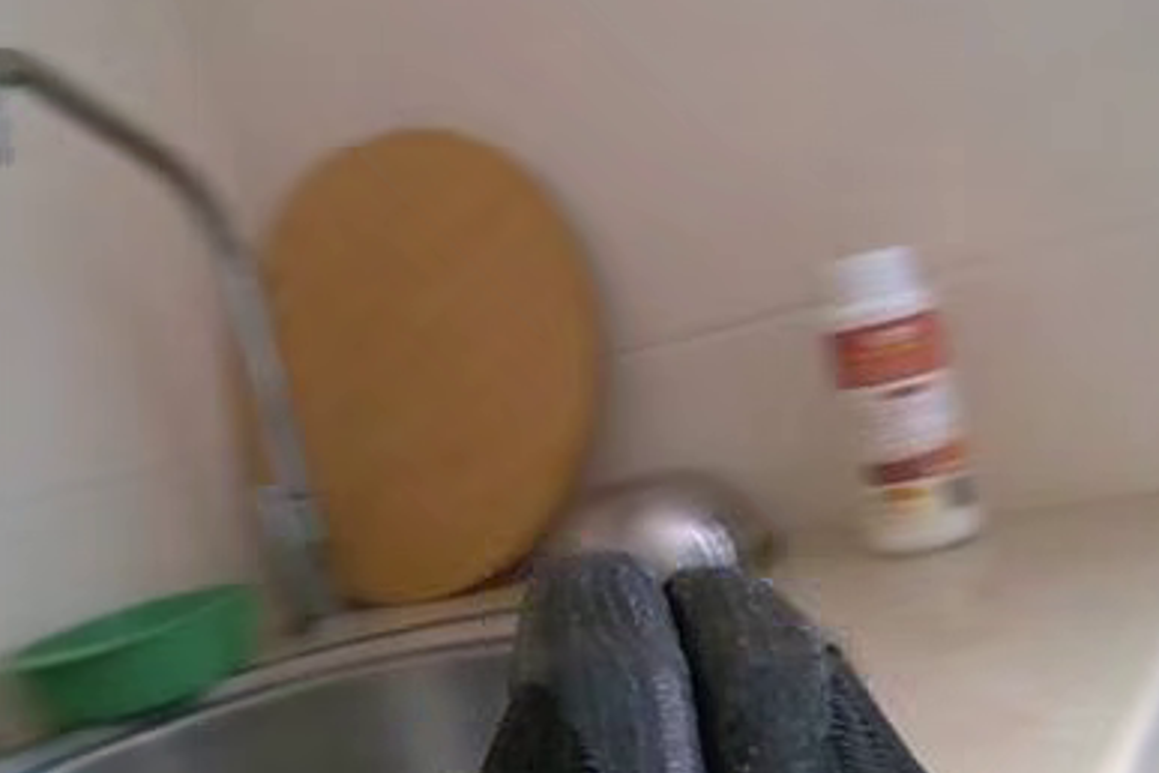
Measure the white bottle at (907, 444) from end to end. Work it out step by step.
Physical size ≈ 13.3 cm
Opposite edges: (871, 254), (927, 548)
Apparent size = √((927 − 871)² + (548 − 254)²) = 299 px
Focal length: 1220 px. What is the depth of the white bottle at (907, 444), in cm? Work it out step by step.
Distance = focal length × physical size ÷ apparent size = 1220 × 13.3 ÷ 299 = 54.3 cm
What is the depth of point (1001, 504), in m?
0.587
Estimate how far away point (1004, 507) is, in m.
0.585
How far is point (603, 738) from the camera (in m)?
0.068
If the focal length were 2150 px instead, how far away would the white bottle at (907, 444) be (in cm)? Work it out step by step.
Distance = focal length × physical size ÷ apparent size = 2150 × 13.3 ÷ 299 = 95.6 cm
